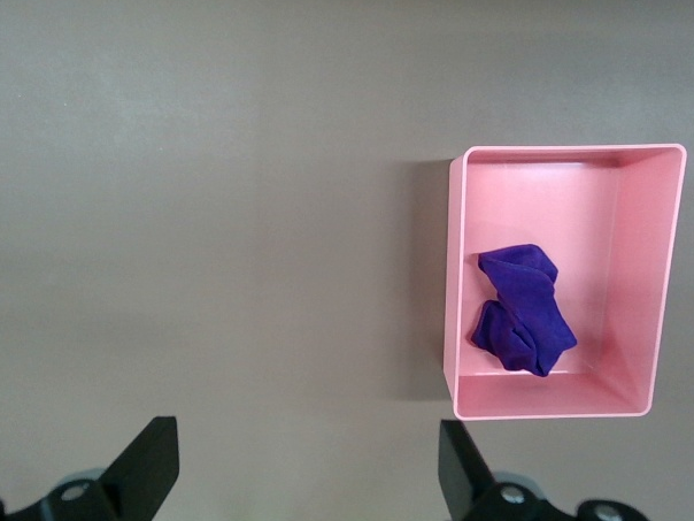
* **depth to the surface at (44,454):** 641 millimetres
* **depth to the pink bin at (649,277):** 524 millimetres
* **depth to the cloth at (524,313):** 555 millimetres
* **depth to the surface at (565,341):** 545 millimetres
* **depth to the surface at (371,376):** 624 millimetres
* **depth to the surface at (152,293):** 598 millimetres
